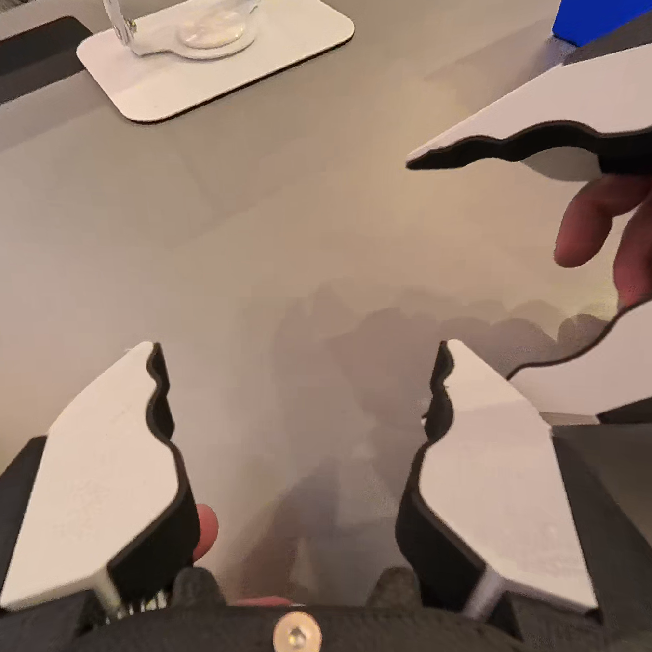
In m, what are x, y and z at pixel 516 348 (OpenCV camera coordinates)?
(0.096, 0.014, 0.207)

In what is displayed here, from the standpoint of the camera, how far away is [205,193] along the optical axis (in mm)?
276

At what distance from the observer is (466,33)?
38.5 centimetres

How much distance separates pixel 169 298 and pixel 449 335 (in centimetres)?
16.0

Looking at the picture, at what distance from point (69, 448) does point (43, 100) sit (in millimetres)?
396

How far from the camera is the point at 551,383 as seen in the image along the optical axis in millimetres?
131

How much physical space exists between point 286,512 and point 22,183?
0.305 m

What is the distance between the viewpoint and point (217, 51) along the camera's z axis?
364mm

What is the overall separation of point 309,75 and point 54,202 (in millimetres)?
229

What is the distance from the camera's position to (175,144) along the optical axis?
1.006ft

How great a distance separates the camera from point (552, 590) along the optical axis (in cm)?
5.6

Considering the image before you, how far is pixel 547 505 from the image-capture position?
69 mm

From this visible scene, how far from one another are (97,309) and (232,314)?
0.082 meters

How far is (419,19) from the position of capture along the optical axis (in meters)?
0.401

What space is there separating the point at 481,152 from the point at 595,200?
0.181ft

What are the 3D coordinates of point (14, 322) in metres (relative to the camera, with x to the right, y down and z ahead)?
(-0.185, 0.000, 0.217)

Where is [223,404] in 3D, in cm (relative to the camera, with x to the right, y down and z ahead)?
(-5.3, 4.2, 18.9)

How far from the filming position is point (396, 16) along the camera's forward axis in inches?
15.97
